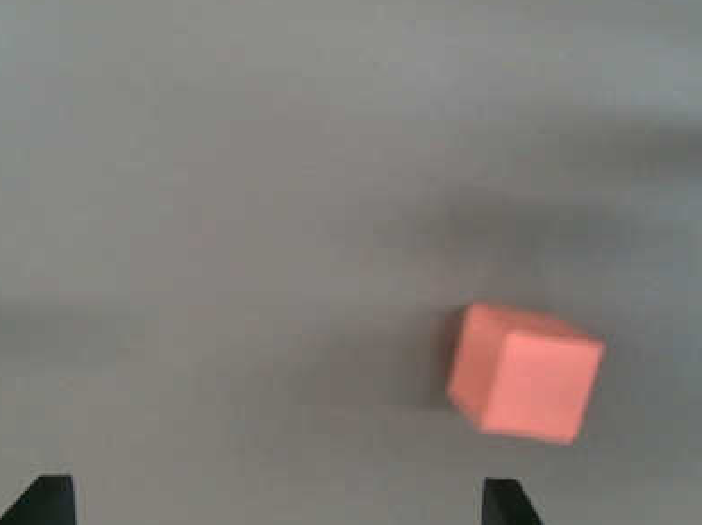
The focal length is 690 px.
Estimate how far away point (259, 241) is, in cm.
41.9
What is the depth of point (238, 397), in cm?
43.3
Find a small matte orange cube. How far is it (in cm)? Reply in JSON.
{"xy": [524, 372], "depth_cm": 39.0}
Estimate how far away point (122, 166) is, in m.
0.399
